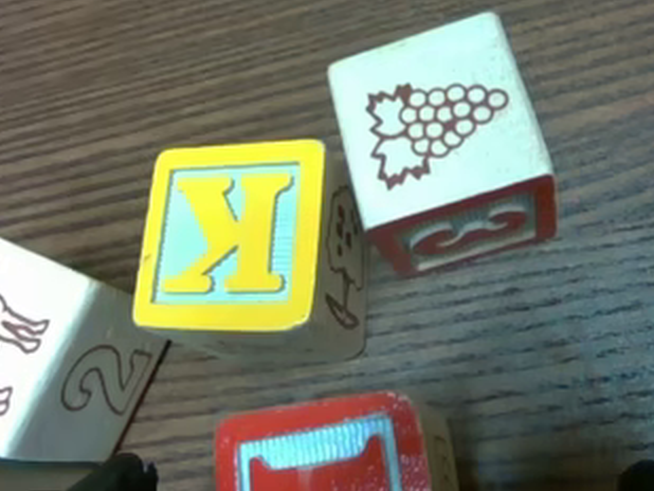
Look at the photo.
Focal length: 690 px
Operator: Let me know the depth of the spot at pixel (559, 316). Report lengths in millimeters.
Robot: 119 mm.
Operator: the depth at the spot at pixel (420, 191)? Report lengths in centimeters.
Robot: 10.3 cm.
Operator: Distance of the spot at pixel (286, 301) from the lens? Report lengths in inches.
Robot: 4.0 in.
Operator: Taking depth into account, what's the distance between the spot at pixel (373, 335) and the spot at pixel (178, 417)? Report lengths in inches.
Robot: 1.6 in.
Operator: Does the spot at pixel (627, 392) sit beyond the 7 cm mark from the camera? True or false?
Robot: True.
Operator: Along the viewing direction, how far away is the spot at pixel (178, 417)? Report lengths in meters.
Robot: 0.134 m.
